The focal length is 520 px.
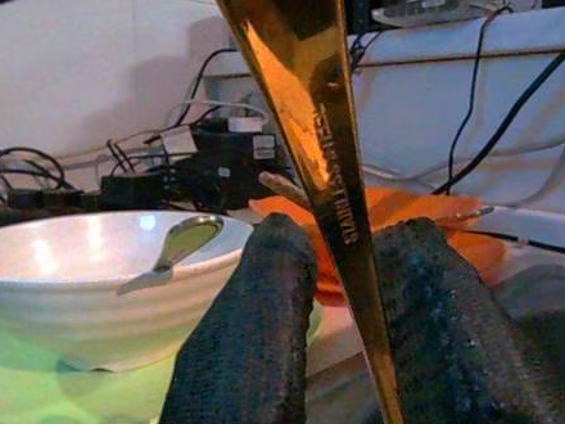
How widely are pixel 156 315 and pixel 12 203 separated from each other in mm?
462

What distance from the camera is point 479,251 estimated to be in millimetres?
394

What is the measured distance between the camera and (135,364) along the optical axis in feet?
0.837

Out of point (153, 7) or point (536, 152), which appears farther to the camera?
point (153, 7)

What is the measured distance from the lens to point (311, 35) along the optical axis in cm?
7.1

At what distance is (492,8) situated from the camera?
476 mm

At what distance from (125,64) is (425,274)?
2.607 feet

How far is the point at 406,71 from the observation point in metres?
0.563

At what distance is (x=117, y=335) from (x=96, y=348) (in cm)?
1.5

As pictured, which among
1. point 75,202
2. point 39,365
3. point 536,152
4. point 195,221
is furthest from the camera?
point 75,202

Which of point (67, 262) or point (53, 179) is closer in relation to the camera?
point (67, 262)

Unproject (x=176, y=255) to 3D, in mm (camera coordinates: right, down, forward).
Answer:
(-42, 17, 207)

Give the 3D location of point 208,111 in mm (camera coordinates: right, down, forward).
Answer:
(-118, -164, 840)

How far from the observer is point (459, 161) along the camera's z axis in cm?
51.5

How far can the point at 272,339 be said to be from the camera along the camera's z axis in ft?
0.217

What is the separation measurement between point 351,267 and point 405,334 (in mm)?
14

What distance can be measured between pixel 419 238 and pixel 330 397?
18.2cm

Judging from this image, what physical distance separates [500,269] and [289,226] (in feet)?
1.248

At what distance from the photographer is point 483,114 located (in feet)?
1.617

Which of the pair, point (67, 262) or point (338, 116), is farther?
point (67, 262)

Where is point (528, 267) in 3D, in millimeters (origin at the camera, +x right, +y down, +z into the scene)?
(210, 48, 427)

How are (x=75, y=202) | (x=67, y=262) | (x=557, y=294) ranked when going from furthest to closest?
(x=75, y=202)
(x=557, y=294)
(x=67, y=262)

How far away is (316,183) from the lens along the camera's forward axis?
7.8 centimetres
